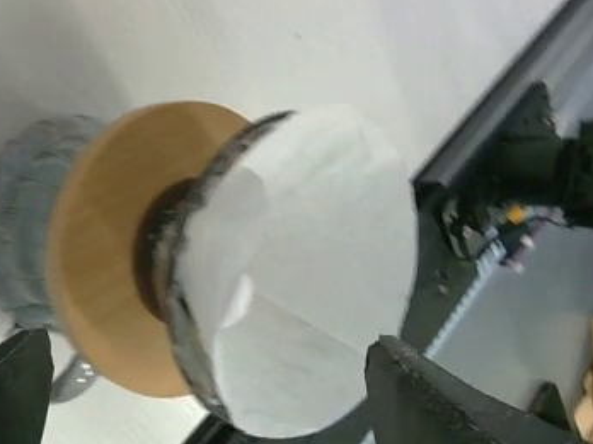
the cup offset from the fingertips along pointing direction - 117 mm
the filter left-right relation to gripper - right
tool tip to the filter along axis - 55 mm
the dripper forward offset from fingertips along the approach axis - 83 mm
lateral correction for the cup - 82 mm to the left
